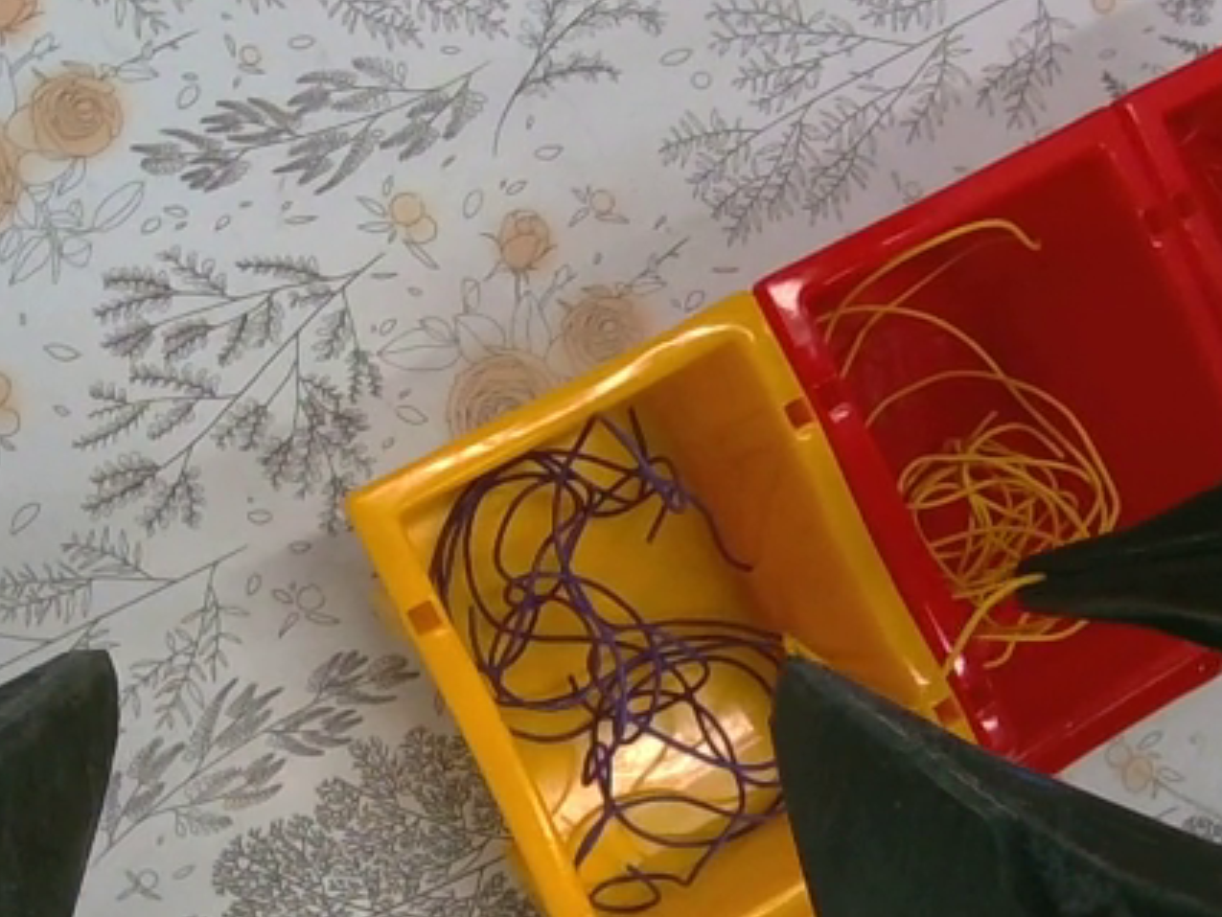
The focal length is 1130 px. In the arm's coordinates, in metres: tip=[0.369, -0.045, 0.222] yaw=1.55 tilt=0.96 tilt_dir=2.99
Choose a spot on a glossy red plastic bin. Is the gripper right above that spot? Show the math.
Glossy red plastic bin: at (1105, 314)
Going straight down, the gripper lands at: (339, 652)
Error right in the image ~ 0.223 m
Error up in the image ~ 0.101 m
Image right, in the arm's axes = (cos(yaw), sin(yaw)) = (cos(1.55), sin(1.55)) = (0.021, 1.000)
Image up, in the arm's axes = (-sin(yaw), cos(yaw)) = (-1.000, 0.021)
Move = error right * image right + error up * image up = 0.223 * (0.021, 1.000) + 0.101 * (-1.000, 0.021) = (-0.096, 0.225) m
Target = tip + move = (0.369, -0.045) + (-0.096, 0.225) = (0.273, 0.180) m
Distance to move = sqrt((-0.096)**2 + 0.225**2) = 0.245 m
Lined up (within 0.02 m)? 0.245 >= 0.02, so no
